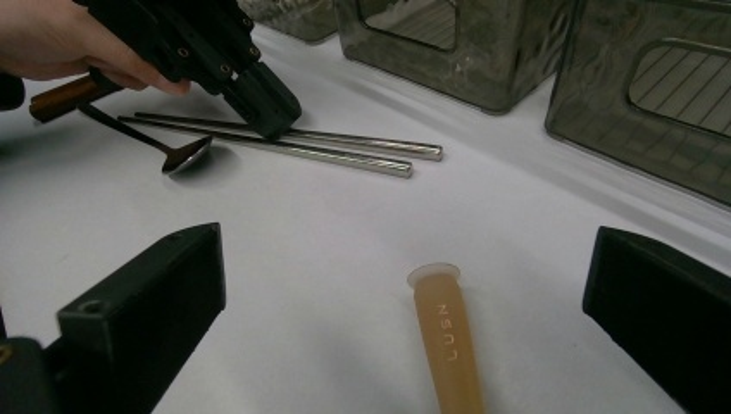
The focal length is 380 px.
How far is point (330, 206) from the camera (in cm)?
19.7
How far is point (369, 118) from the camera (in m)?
0.24
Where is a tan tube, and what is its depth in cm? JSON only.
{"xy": [433, 280], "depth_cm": 14.6}
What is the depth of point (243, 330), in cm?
15.7
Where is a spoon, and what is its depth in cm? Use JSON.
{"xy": [183, 156], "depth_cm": 23.0}
